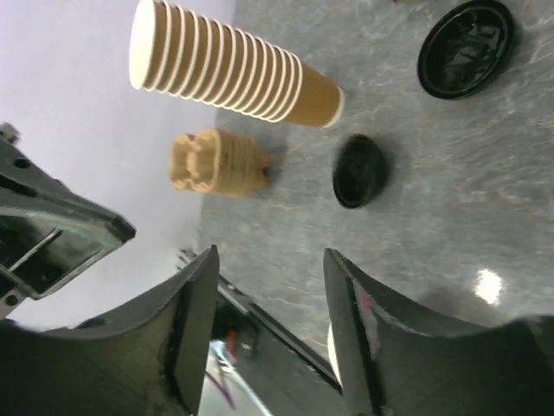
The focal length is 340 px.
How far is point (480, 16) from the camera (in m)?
0.31
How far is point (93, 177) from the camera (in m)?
0.76
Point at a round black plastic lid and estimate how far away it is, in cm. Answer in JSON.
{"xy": [360, 166], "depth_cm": 42.4}
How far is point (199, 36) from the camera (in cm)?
32.7
